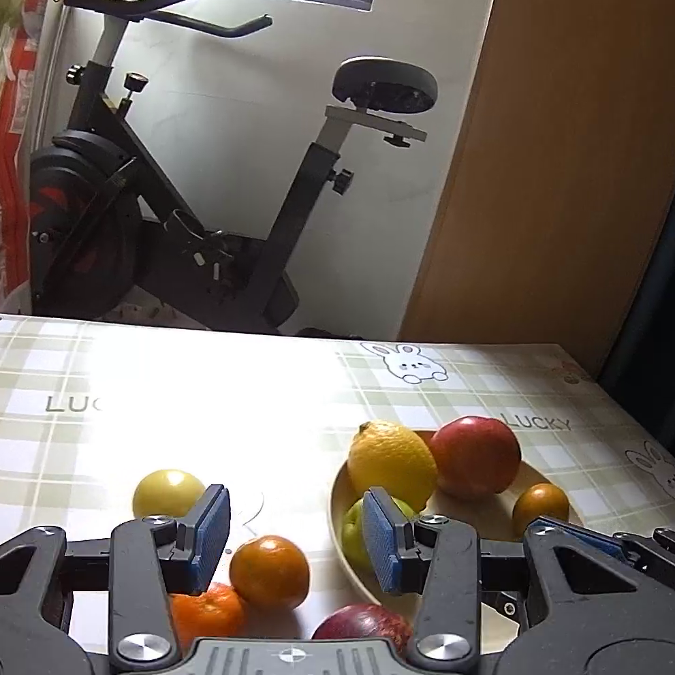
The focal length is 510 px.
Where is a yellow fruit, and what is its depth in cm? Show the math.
Position in the image: (389, 456)
Opposite edges: (349, 450), (437, 475)
Size in the image = √((437 − 349)² + (475 − 450)²) = 91 px
True size ≈ 5.8 cm
Depth = focal length × true size ÷ size in the image = 510 × 5.8 ÷ 91 = 32.5 cm
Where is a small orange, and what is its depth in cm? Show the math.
Position in the image: (268, 570)
Opposite edges: (229, 572), (309, 572)
Size in the image = 309 − 229 = 80 px
True size ≈ 4.0 cm
Depth = focal length × true size ÷ size in the image = 510 × 4.0 ÷ 80 = 25.5 cm
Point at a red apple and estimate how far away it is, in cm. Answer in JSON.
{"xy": [475, 453], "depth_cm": 32.7}
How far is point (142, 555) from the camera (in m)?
0.09
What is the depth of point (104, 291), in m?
1.20
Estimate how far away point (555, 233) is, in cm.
59.6
